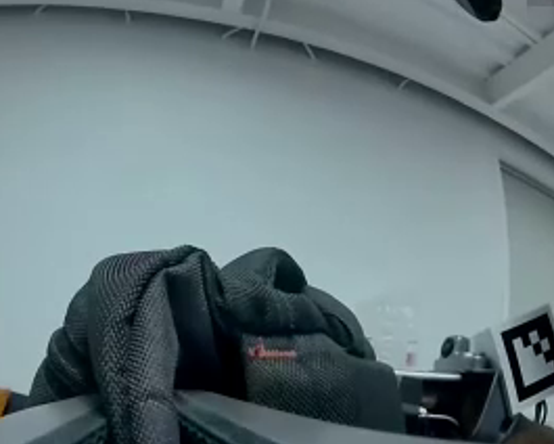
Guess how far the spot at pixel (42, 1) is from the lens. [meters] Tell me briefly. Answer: Approximately 1.14 m.
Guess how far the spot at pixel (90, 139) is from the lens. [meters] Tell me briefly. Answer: Approximately 1.22 m.
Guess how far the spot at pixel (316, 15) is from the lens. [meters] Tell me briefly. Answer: Approximately 1.62 m.
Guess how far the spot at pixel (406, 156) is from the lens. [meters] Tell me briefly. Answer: Approximately 1.86 m.
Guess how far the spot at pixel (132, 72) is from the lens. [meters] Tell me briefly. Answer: Approximately 1.37 m.
